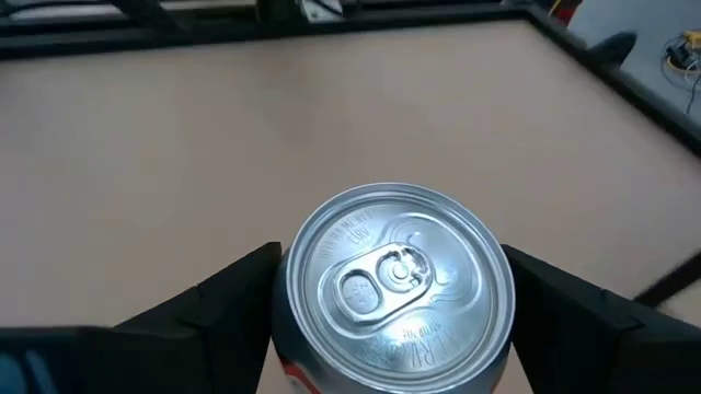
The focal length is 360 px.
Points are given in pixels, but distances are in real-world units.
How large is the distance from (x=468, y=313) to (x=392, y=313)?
0.058ft

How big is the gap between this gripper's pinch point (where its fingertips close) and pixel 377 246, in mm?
21

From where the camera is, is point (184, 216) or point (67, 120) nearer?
point (184, 216)

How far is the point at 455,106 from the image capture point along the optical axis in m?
0.393

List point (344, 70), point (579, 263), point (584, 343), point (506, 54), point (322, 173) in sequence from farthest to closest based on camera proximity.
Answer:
point (506, 54) > point (344, 70) > point (322, 173) > point (579, 263) > point (584, 343)

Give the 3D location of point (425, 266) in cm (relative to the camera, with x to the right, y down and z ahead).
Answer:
(1.7, 1.6, 8.7)

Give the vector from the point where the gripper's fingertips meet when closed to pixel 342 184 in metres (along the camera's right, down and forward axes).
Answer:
(-0.022, -0.031, 0.200)

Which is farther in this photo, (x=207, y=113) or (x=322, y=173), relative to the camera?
(x=207, y=113)

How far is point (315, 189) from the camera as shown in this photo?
30.4 centimetres

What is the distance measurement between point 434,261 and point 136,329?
0.064 meters

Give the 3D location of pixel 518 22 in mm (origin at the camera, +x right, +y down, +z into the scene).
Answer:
(251, -273, 542)

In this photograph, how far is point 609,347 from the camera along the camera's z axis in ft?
0.203

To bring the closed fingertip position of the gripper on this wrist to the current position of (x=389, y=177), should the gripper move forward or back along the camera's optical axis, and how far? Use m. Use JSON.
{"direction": "forward", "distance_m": 0.207}

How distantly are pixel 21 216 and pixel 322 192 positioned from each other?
234 mm

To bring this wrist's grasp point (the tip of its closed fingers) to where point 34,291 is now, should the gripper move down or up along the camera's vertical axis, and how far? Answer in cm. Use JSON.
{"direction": "down", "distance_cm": 4.3}

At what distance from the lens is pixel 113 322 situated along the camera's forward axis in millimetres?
222

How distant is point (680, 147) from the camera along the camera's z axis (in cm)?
36.4

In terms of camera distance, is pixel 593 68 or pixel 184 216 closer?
pixel 184 216

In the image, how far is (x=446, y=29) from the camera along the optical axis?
515 millimetres

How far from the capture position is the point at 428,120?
375 mm

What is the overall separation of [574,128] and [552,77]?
0.334 ft

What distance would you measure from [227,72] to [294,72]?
0.078 metres

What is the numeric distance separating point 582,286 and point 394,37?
480 millimetres

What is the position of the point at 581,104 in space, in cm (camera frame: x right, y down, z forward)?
(26.0, -11.0, 40.6)

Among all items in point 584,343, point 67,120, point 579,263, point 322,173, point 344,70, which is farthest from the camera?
point 344,70

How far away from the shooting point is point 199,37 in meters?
0.447

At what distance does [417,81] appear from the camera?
0.422 m
